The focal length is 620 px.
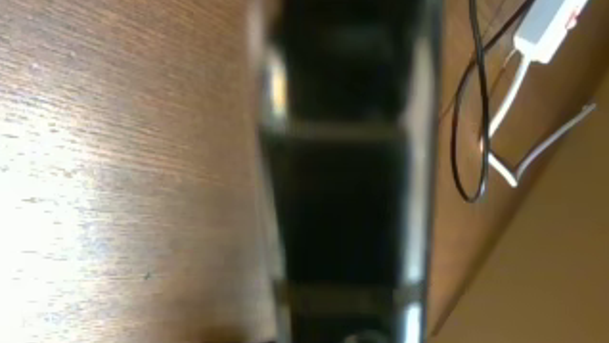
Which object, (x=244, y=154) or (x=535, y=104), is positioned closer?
(x=244, y=154)

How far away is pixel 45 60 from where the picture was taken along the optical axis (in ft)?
0.762

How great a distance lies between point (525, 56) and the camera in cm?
55.6

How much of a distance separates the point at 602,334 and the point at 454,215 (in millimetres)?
326

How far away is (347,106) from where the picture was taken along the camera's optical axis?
0.050 m

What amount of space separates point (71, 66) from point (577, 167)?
2.621ft

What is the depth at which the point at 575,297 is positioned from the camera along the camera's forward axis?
0.841m

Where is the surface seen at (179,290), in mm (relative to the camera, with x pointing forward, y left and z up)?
(368, 71, -69)

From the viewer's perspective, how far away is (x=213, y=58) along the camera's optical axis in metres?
0.290

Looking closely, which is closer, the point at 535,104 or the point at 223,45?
the point at 223,45

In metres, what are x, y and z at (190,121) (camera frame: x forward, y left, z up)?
(0.302, 0.052, 0.023)

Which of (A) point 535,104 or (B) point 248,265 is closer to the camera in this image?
(B) point 248,265

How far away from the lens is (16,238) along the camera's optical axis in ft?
0.868

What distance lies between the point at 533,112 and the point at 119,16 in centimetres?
56.6

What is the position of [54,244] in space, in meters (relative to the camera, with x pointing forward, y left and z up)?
(0.281, 0.107, -0.032)

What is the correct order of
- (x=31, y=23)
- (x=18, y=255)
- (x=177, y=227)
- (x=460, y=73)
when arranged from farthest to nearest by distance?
(x=460, y=73) → (x=177, y=227) → (x=18, y=255) → (x=31, y=23)

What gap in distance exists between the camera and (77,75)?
0.245 meters

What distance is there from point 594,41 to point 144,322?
634 millimetres

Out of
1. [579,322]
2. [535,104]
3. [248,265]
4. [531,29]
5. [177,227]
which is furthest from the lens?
[579,322]

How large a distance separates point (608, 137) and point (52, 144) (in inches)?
32.03

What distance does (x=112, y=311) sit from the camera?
0.334 meters

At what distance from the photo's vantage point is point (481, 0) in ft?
1.488

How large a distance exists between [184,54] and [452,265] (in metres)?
0.600
